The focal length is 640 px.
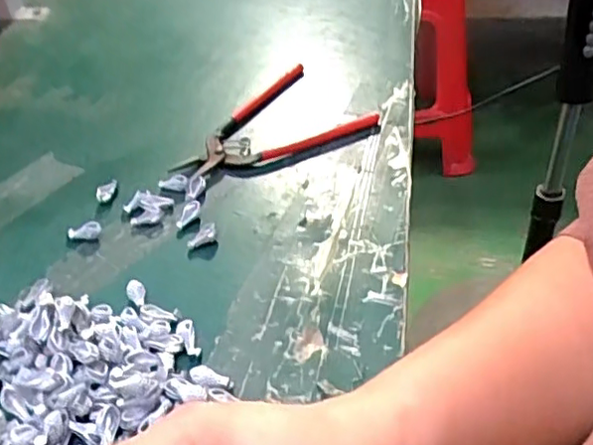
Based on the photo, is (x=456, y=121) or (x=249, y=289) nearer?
(x=249, y=289)

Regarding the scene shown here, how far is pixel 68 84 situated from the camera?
1.855 feet

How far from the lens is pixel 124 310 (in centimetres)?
34.8

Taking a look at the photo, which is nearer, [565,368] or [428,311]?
[565,368]

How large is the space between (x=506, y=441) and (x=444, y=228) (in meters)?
1.257

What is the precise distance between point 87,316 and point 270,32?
0.368m

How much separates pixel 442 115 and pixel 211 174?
1.222 m

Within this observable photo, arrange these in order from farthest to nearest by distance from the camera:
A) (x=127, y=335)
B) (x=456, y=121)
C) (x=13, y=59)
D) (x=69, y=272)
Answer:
1. (x=456, y=121)
2. (x=13, y=59)
3. (x=69, y=272)
4. (x=127, y=335)

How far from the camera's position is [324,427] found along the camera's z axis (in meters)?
0.216

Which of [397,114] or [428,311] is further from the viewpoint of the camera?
[428,311]

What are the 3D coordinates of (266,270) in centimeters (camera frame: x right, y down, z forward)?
(-1.8, 2.8, 37.4)

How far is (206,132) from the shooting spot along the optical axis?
477mm

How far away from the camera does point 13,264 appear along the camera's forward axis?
1.296 feet

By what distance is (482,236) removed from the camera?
1475 millimetres

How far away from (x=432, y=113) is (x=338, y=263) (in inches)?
49.49

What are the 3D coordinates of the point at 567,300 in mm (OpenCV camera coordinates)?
(122, 35, 288)

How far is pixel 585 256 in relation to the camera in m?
0.304

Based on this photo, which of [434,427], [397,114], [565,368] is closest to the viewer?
[434,427]

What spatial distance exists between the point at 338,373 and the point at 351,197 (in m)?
0.138

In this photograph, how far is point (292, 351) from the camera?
32.6 centimetres

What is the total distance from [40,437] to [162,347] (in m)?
0.070

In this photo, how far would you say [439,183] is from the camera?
156.1 centimetres

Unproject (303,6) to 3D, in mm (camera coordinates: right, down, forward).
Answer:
(7, -218, 643)
